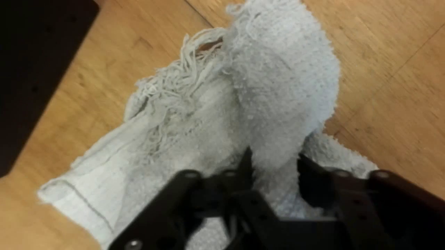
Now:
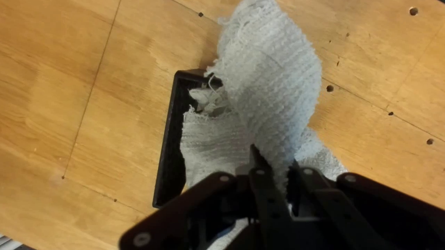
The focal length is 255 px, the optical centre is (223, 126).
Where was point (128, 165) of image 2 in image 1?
out of view
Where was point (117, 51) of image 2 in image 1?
out of view
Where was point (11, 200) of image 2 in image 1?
out of view
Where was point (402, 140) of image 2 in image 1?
hidden
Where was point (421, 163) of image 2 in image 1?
out of view
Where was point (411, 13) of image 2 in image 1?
out of view
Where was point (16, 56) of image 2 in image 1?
out of view
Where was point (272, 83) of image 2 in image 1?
moved
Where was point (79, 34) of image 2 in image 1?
out of view
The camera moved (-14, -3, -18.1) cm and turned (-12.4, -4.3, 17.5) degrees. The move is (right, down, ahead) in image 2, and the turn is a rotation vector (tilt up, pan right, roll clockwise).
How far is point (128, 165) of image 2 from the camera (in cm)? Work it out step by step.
Same point in image 1: out of view, so can't triangulate
Estimated depth ≈ 38.5 cm
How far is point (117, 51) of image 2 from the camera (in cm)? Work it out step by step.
Same point in image 1: out of view, so can't triangulate
Estimated depth ≈ 34.7 cm
